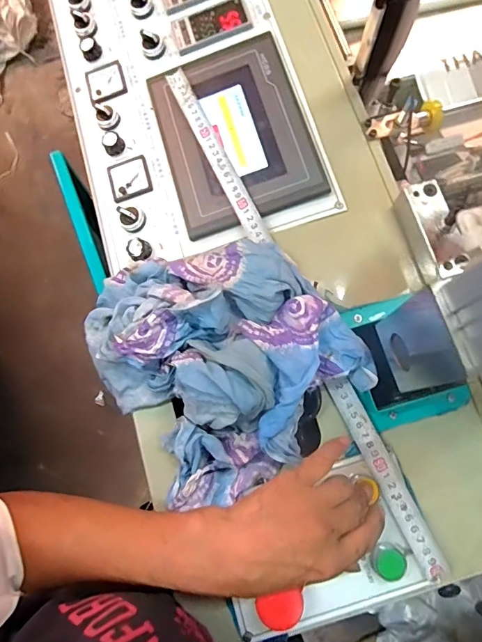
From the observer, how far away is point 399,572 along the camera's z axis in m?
0.361

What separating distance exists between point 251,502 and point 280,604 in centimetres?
10.7

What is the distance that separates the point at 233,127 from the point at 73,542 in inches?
17.39

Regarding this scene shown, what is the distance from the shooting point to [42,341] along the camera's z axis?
164.5cm

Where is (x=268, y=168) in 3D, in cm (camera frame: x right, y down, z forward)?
(3.1, -17.1, 47.7)

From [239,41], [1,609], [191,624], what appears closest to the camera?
[1,609]

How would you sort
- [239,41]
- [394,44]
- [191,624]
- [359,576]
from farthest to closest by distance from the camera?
[239,41]
[394,44]
[359,576]
[191,624]

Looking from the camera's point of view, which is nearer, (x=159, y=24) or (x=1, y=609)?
(x=1, y=609)

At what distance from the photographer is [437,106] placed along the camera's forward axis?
0.586 meters

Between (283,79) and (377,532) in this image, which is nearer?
(377,532)

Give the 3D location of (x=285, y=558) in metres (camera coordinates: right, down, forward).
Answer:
(0.031, 0.164, 0.294)

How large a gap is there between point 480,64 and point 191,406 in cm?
64.4

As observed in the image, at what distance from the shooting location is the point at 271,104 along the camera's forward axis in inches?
19.34

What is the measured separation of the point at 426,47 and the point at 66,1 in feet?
1.653

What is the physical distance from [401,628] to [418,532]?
43.38 inches

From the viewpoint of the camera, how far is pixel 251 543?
298mm

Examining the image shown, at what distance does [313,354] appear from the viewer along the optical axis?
14.69 inches

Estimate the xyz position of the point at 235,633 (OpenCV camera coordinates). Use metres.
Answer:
(-0.005, 0.266, 0.363)

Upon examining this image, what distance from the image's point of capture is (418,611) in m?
1.203

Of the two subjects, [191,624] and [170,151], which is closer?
[191,624]

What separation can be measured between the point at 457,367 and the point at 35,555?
389 mm

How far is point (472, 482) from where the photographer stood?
0.401 metres

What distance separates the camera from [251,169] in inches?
18.81
